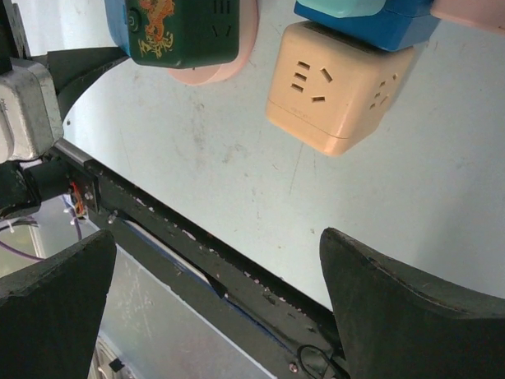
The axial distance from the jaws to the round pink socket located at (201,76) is 17.7 centimetres.
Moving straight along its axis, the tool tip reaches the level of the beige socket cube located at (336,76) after 7.5 centimetres.
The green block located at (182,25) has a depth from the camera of 20.8 centimetres.
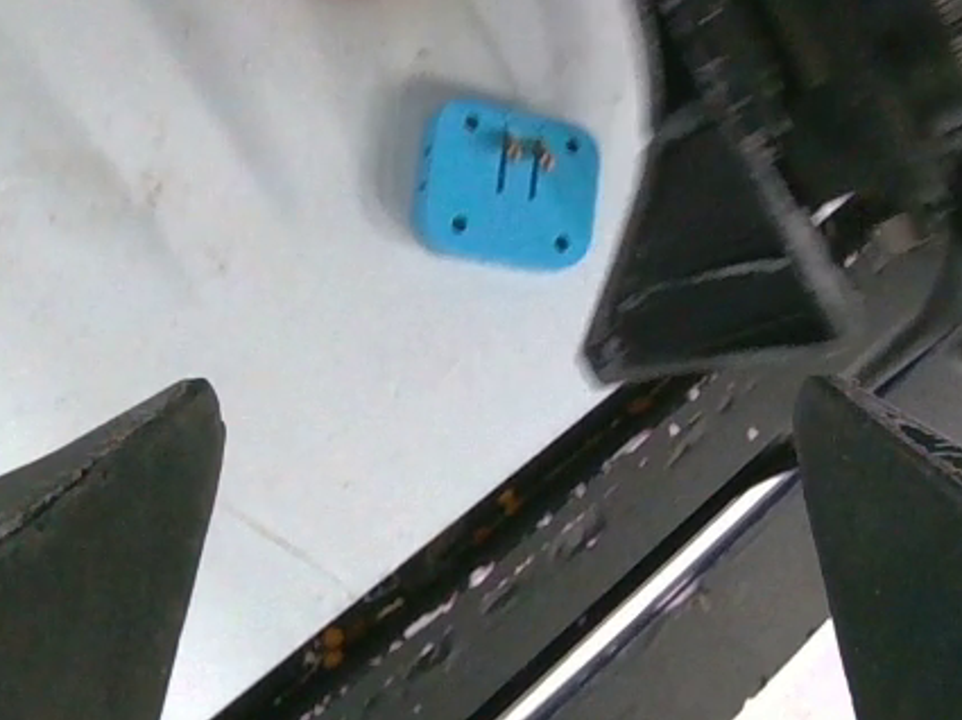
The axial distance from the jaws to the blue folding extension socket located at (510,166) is 16.8 centimetres.
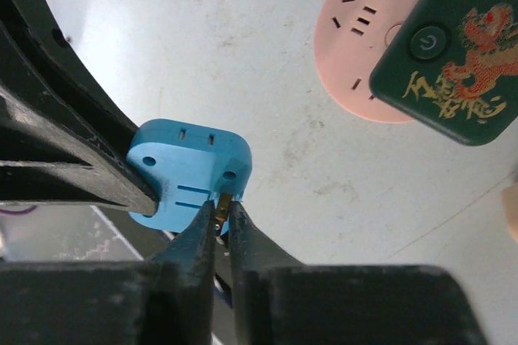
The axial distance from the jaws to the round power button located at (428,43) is 3.9 centimetres.
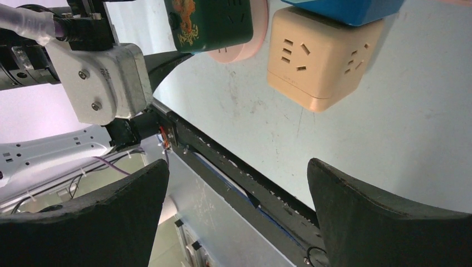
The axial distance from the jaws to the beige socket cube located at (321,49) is 4.9 centimetres.
